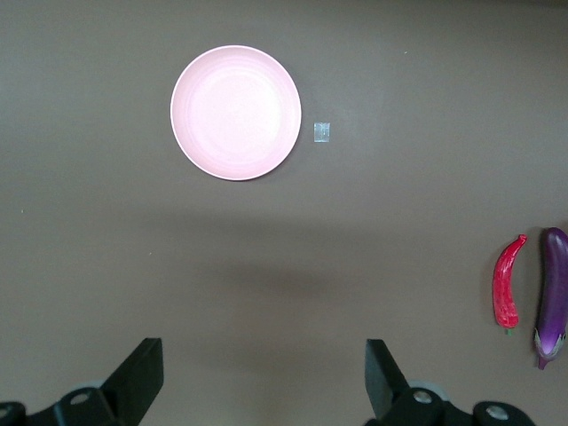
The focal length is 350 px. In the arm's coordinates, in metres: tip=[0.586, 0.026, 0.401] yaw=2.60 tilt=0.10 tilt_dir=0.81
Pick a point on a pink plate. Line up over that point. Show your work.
Pink plate: at (235, 111)
Spot straight below the gripper: (286, 207)
Gap right in the picture ≈ -0.076 m
Gap up in the picture ≈ 0.155 m
Picture right, in the arm's axes = (cos(yaw), sin(yaw)) = (cos(2.60), sin(2.60)) = (-0.857, 0.516)
Picture up, in the arm's axes = (-sin(yaw), cos(yaw)) = (-0.516, -0.857)
Move = gap right × picture right + gap up × picture up = -0.076 × (-0.857, 0.516) + 0.155 × (-0.516, -0.857) = (-0.015, -0.172) m
New position = tip + move = (0.586, 0.026) + (-0.015, -0.172) = (0.571, -0.146) m
Distance to move = √((-0.015)² + (-0.172)²) = 0.173 m
Lined up already (within 0.02 m)? 0.173 ≥ 0.02, so no
